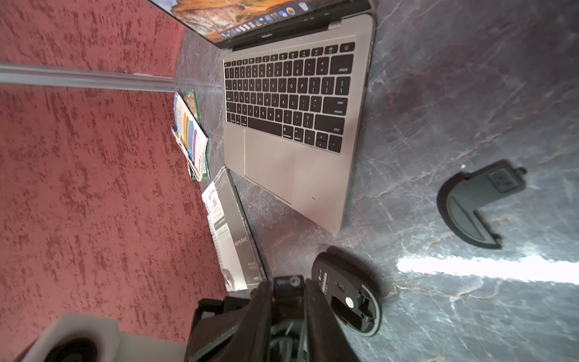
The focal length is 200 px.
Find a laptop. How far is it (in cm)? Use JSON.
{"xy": [296, 48], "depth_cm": 24.5}
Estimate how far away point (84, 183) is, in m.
0.54
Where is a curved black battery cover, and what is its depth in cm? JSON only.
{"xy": [469, 191], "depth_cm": 15.2}
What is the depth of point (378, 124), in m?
0.20
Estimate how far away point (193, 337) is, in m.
0.13
